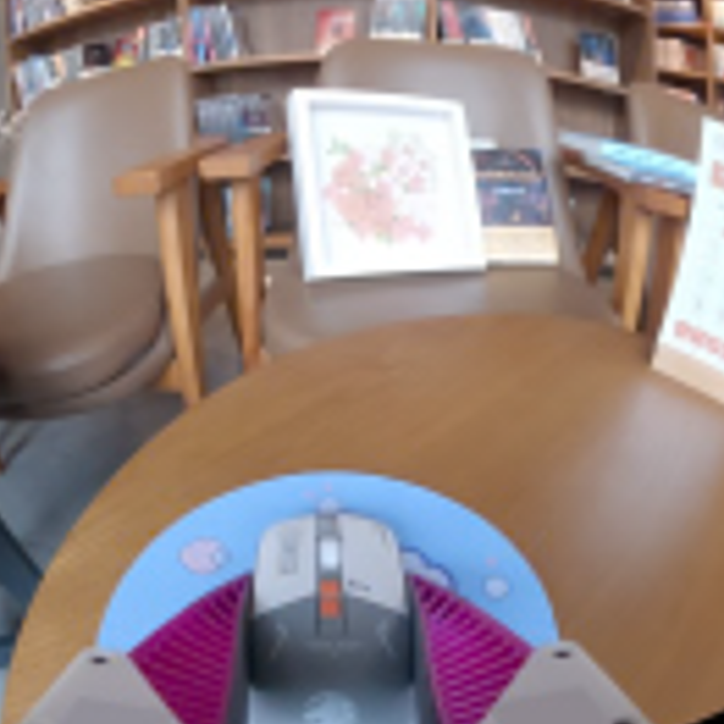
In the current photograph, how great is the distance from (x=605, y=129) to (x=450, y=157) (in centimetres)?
155.0

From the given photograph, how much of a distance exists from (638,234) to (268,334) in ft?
1.777

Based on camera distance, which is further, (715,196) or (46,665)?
(715,196)

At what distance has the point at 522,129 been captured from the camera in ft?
2.632

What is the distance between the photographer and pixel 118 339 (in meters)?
0.599

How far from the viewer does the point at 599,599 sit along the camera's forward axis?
0.625 feet

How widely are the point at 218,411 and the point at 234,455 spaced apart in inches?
1.77

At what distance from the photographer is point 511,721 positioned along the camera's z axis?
0.071 meters

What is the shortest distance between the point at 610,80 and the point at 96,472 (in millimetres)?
2151

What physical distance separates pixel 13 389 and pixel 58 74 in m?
1.692

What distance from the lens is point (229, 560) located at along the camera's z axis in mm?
208

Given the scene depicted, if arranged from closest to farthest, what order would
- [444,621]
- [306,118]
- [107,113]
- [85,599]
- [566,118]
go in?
[444,621]
[85,599]
[306,118]
[107,113]
[566,118]

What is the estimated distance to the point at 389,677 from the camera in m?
0.117

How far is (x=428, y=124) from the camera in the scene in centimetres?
70.5

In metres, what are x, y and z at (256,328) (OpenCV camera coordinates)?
(-0.160, -0.052, 0.729)

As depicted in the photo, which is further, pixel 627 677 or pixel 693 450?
pixel 693 450

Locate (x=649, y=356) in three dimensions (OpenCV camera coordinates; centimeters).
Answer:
(25.3, -0.9, 37.1)

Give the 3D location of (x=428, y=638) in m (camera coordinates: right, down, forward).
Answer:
(0.018, 0.071, 0.111)

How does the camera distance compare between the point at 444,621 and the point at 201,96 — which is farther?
the point at 201,96

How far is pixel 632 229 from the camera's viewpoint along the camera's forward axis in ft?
1.993

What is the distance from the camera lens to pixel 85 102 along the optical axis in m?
0.781

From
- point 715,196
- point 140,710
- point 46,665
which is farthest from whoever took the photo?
point 715,196

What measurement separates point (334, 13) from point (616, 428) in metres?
1.887
